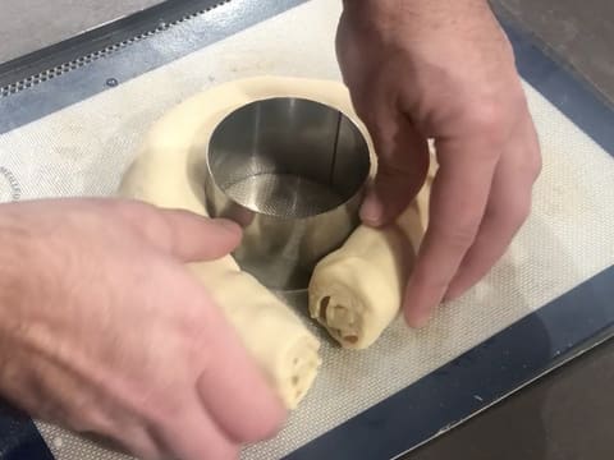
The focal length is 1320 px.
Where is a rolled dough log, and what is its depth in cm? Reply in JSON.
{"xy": [186, 192], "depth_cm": 73.4}
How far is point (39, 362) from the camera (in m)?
0.55
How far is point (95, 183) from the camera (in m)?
0.80
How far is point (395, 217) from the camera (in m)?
0.73
